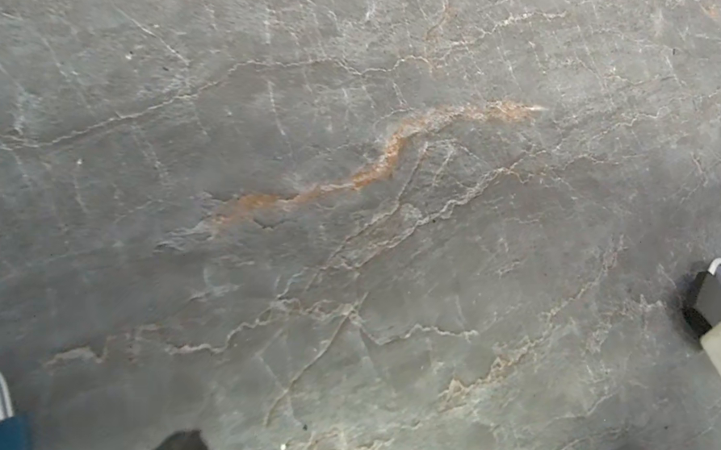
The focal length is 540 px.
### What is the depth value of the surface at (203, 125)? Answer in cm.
It's about 21.7 cm away.

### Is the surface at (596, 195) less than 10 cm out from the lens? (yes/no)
No

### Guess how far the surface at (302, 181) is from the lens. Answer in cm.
Roughly 22.7 cm from the viewpoint.

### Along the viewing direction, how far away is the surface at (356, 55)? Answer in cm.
It's about 24.6 cm away.

